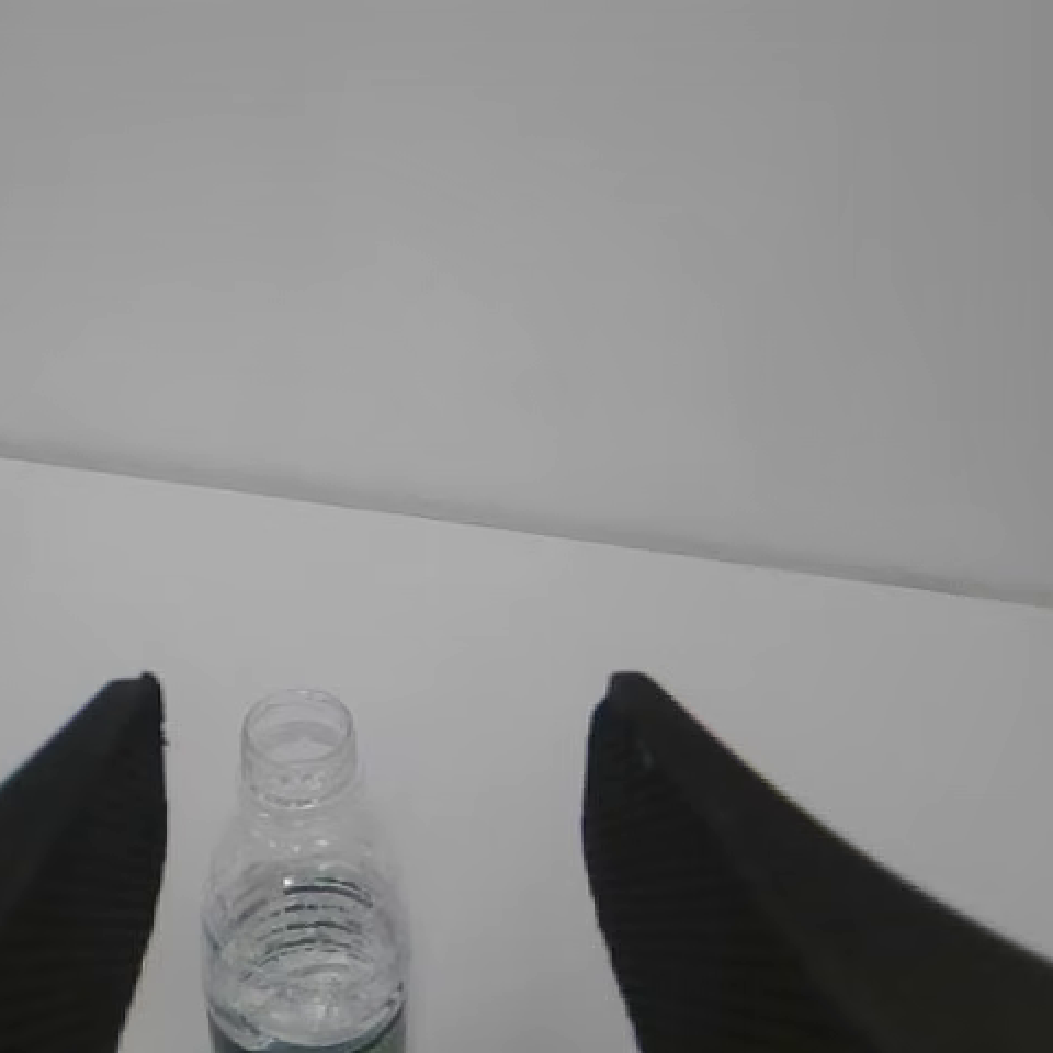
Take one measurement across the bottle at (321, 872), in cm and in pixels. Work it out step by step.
Physical span ≈ 4.9 cm
Opposite edges: (211, 872), (391, 872)
Apparent span = 391 − 211 = 180 px
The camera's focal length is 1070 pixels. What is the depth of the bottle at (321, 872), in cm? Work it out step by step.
Distance from the camera = focal length × physical span / apparent span = 1070 × 4.9 / 180 = 29.1 cm
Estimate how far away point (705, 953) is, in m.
0.086
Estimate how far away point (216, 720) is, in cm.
50.2
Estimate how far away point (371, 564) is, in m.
0.609
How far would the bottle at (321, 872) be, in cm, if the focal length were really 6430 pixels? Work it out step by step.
Distance from the camera = focal length × physical span / apparent span = 6430 × 4.9 / 180 = 175.0 cm
